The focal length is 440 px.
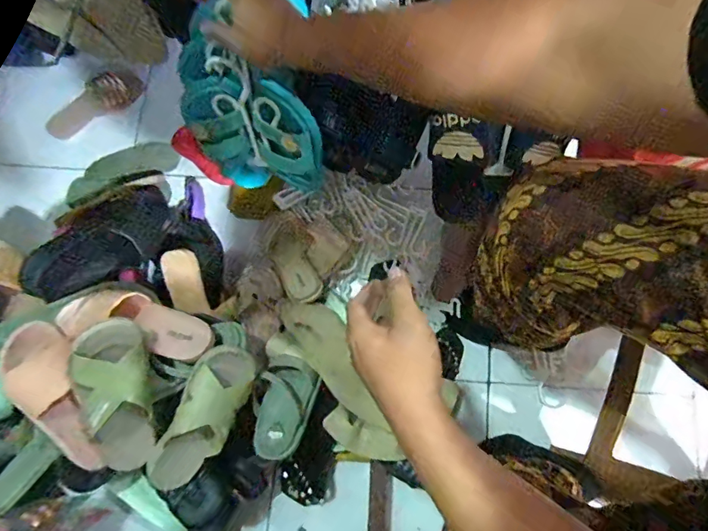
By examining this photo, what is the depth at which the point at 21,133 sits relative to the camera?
1111 millimetres

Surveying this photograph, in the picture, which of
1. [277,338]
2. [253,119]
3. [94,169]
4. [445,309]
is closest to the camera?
[253,119]

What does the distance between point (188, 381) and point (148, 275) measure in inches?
8.67

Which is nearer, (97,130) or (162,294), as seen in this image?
(162,294)

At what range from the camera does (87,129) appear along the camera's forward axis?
3.582 feet

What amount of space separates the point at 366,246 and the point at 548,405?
0.481 meters

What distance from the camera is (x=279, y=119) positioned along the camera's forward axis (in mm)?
584

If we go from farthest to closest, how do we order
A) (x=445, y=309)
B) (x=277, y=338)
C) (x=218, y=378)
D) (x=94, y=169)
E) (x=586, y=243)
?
(x=94, y=169) > (x=445, y=309) > (x=277, y=338) > (x=218, y=378) > (x=586, y=243)

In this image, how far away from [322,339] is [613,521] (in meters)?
0.483

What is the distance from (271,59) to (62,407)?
21.89 inches

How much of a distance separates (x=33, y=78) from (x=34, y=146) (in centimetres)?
16.4

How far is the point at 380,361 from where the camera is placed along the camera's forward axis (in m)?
0.332

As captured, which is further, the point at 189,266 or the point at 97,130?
the point at 97,130

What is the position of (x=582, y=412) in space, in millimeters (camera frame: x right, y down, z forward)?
(447, 289, 826)

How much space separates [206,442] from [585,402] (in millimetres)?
686

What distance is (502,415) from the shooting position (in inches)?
33.27

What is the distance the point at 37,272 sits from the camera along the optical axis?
0.722 metres

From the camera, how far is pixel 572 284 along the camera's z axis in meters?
0.376

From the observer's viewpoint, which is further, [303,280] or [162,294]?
[303,280]

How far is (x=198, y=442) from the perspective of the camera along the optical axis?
0.675 metres

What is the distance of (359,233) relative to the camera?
36.29 inches

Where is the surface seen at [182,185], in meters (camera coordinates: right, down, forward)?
(-0.386, -0.182, 1.060)

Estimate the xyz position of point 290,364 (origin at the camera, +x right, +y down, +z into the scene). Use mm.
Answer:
(-99, 161, 734)
